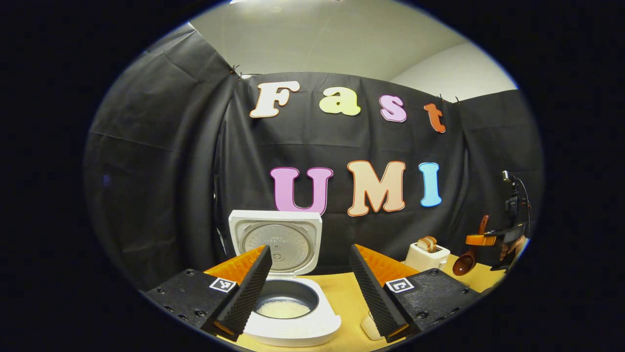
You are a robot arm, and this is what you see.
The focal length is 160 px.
Operator: farther from camera: the spot at x=379, y=284 or the spot at x=239, y=183?
Robot: the spot at x=239, y=183
Operator: Who's farther from the camera here, the spot at x=247, y=226 or the spot at x=285, y=65?
Robot: the spot at x=285, y=65
Operator: What distance separates the spot at x=241, y=269 from the camera? [cm]
Robot: 9.3 cm
Operator: Compute the depth of the spot at x=338, y=243 in camera coordinates. [cm]
Robot: 72.3 cm
Operator: Distance of the spot at x=364, y=81 from the lens? [cm]
Robot: 82.1 cm
